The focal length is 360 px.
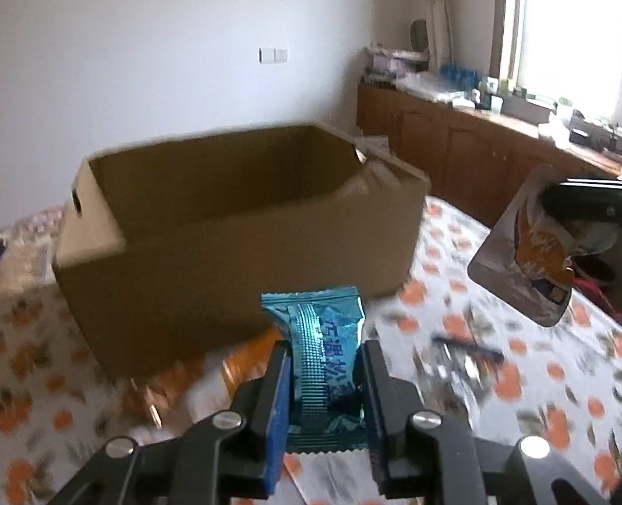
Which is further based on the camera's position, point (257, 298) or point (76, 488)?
point (257, 298)

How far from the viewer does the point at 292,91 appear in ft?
6.617

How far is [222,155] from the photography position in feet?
1.427

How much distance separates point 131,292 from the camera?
21.9cm

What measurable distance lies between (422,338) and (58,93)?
201.5cm

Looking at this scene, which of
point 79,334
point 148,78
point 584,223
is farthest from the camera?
point 148,78

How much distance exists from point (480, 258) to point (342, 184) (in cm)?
25.4

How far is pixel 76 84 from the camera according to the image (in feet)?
4.655

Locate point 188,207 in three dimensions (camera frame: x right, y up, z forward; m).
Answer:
(-0.160, 0.059, 0.447)

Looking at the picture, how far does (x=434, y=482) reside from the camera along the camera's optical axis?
5.9cm

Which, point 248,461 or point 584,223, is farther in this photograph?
point 584,223

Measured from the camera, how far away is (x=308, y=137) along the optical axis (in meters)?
0.475

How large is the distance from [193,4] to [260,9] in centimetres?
38.6

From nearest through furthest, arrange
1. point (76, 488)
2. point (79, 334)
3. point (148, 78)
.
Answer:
point (76, 488)
point (79, 334)
point (148, 78)

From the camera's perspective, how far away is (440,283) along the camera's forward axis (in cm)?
37.9

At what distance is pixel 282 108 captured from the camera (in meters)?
2.054

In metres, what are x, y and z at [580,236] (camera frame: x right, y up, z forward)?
(0.139, 0.009, 0.146)

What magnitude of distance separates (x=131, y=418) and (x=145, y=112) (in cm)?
188.3

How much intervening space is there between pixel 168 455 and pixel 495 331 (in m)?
0.327

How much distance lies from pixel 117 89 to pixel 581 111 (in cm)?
237.8

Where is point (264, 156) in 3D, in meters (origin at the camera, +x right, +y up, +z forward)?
(-0.062, 0.127, 0.461)

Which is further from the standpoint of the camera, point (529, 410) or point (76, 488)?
point (529, 410)

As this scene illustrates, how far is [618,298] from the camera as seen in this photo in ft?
3.836
